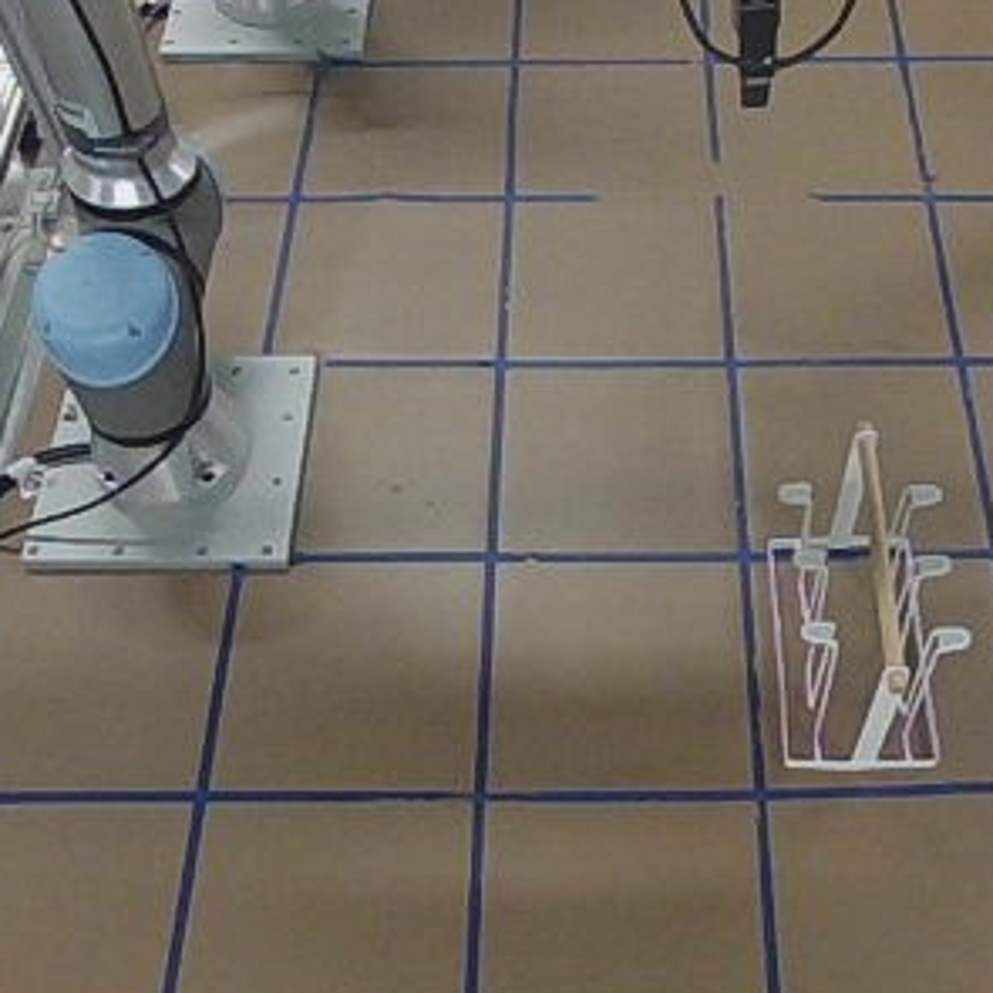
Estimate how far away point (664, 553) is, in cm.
118.5
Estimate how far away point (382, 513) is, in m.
1.208
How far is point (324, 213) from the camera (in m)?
1.403
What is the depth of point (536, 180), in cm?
143.5
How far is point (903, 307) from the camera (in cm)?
133.0
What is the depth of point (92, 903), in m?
1.015
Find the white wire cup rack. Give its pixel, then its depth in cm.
(863, 671), 111.8 cm
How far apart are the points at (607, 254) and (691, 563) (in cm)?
41.6
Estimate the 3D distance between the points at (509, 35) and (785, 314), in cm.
56.4
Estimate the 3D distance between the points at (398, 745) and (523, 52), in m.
0.942
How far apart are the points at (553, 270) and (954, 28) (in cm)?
65.3
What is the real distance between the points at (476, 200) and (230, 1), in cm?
45.6
